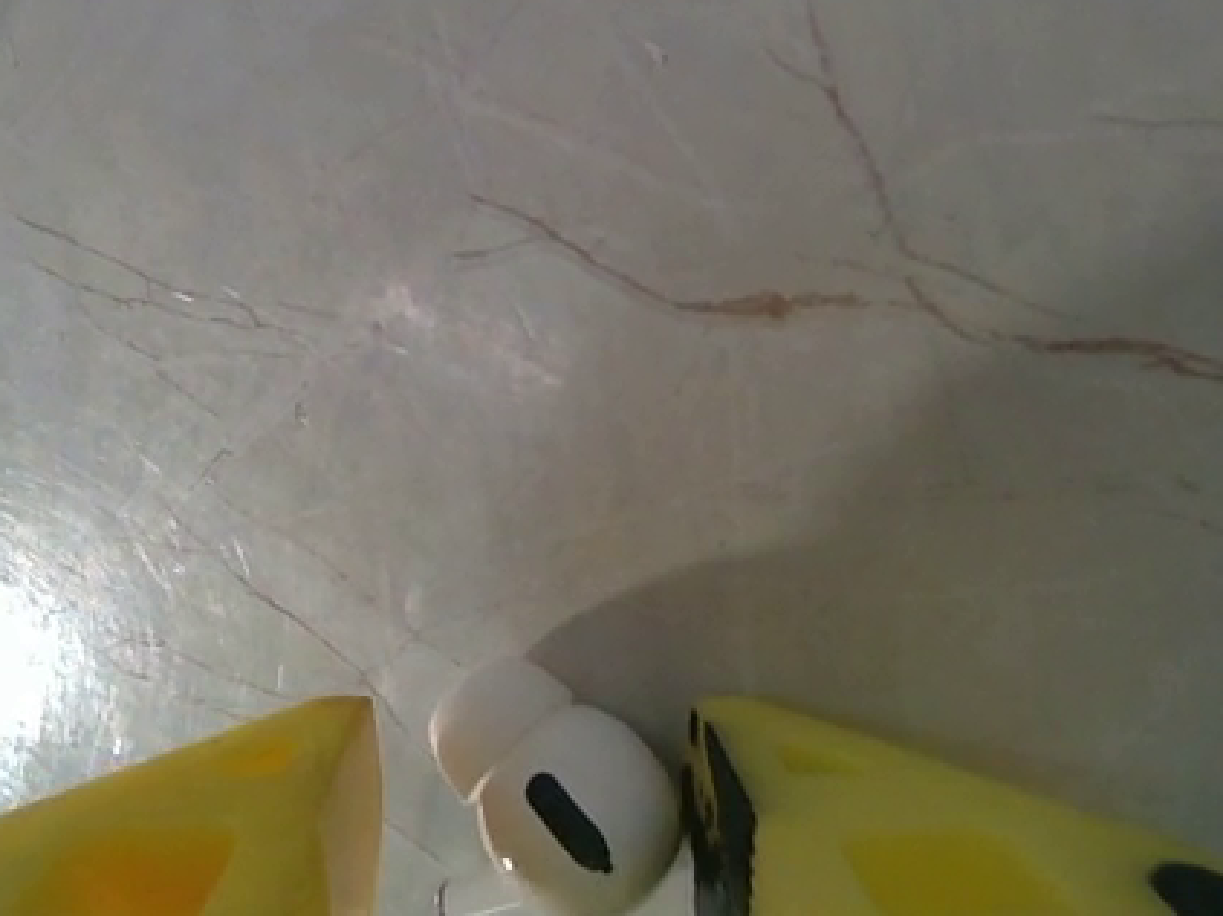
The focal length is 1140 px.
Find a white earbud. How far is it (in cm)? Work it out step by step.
Location: (571, 796)
Edge pixels: (467, 801), (675, 791)
Size in pixels = √((675 - 467)² + (801 - 791)²) = 208 px
Actual size ≈ 1.6 cm
Distance from the camera = focal length · actual size / size in pixels = 1140 · 1.6 / 208 = 8.8 cm
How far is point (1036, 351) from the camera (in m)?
0.071
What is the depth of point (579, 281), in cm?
8.5
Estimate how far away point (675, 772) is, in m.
0.094
